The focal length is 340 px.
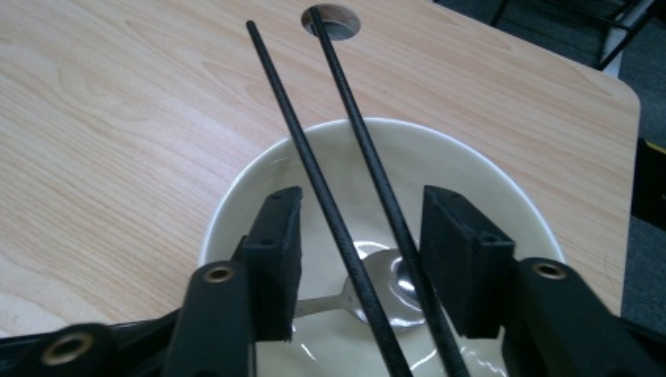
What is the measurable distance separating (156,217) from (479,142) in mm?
207

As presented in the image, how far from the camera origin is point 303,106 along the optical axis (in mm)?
233

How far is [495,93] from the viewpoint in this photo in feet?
0.852

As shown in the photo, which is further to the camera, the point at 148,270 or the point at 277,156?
the point at 148,270

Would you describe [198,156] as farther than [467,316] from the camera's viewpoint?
Yes

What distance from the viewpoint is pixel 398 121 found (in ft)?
0.458

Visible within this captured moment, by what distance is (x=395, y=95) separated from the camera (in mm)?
247

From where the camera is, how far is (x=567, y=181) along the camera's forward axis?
0.735 feet

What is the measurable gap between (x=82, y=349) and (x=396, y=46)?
278 mm

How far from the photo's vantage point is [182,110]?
8.69 inches

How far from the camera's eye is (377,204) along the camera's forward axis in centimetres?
16.2

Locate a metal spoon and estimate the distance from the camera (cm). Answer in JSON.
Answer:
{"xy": [388, 281], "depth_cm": 13.3}

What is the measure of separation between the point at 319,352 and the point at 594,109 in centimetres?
27.3

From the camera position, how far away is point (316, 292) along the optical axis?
0.163 metres

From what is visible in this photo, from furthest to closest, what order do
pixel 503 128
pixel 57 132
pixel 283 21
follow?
1. pixel 283 21
2. pixel 503 128
3. pixel 57 132

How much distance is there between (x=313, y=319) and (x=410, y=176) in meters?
0.076

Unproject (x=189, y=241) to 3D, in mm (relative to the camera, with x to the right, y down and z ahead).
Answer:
(-75, 28, 178)

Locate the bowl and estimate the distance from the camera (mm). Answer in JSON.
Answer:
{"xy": [446, 157], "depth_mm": 141}

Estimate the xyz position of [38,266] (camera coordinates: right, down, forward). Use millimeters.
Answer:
(-142, 38, 164)
